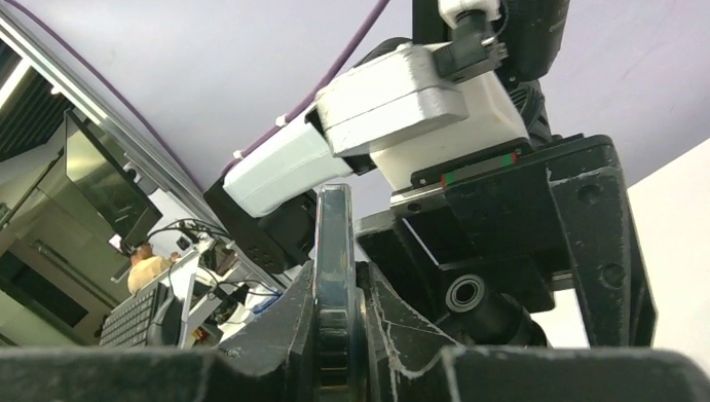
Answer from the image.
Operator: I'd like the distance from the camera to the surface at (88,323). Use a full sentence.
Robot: Measured from the camera, the surface at (88,323) is 198.6 inches away.
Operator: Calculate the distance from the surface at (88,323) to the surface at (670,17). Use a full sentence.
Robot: The distance of the surface at (88,323) from the surface at (670,17) is about 232.4 inches.
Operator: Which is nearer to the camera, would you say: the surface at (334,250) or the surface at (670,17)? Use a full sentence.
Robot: Depth-wise, of the surface at (334,250) and the surface at (670,17), the nearer is the surface at (334,250).
